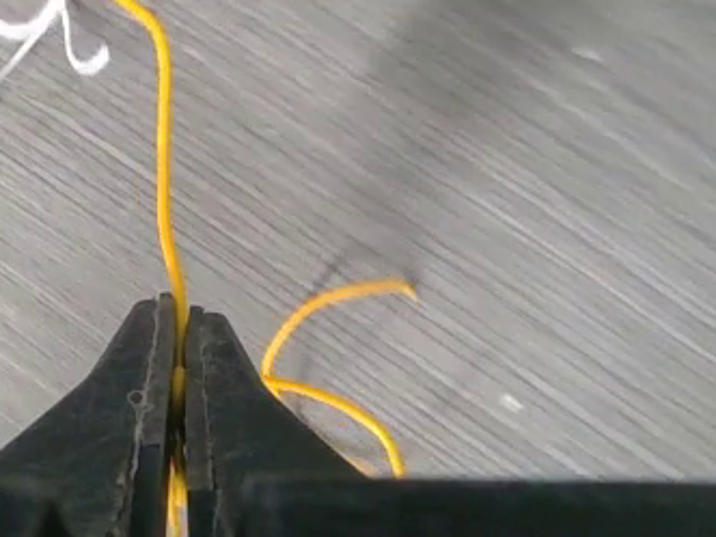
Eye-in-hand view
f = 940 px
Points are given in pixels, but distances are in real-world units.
distance between the spot at [313, 18] and the spot at [352, 126]: 28 mm
camera-to-spot at [697, 264] distance: 229 mm
closer to camera (the spot at [259, 473] vs the spot at [581, 389]): the spot at [259, 473]
depth to the spot at [639, 184]: 223 mm
true distance the spot at [639, 184] to the spot at [581, 389]: 55 mm
the spot at [313, 18] camera distance: 220 mm
the spot at [352, 126] depth value: 230 mm
the spot at [553, 300] distance from viewpoint: 239 mm
